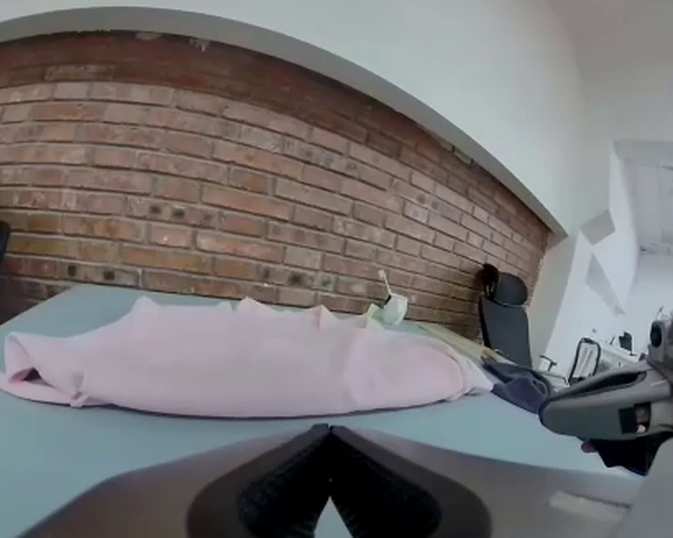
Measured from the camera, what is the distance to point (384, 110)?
753 millimetres

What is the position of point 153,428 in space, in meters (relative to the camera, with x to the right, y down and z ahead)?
(-0.160, 0.134, 0.155)

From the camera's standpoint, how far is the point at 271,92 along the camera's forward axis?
1.993 ft

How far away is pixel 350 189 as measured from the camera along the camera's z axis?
74.6 cm

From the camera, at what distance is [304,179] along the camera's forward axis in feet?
2.240

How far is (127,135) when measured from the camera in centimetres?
47.4

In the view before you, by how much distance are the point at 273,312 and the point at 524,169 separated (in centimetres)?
112.4

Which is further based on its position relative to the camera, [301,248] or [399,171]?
[399,171]

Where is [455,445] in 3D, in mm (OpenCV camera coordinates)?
(142, 200, 228)

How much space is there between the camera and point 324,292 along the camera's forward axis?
757 millimetres

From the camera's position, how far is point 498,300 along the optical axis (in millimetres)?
935

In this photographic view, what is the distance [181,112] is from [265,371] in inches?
25.75

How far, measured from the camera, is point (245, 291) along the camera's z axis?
0.655 meters

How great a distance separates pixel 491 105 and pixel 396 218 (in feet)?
1.871

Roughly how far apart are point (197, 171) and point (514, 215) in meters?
1.379

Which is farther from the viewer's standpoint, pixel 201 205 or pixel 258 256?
pixel 258 256

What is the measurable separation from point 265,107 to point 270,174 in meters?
0.188

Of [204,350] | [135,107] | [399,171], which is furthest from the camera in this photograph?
[399,171]

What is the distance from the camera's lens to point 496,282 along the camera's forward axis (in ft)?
2.986

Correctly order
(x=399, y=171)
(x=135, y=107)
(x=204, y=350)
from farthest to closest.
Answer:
(x=399, y=171) → (x=135, y=107) → (x=204, y=350)

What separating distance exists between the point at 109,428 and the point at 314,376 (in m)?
0.218

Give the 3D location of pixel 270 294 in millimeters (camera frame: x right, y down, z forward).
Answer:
(-189, 70, 686)
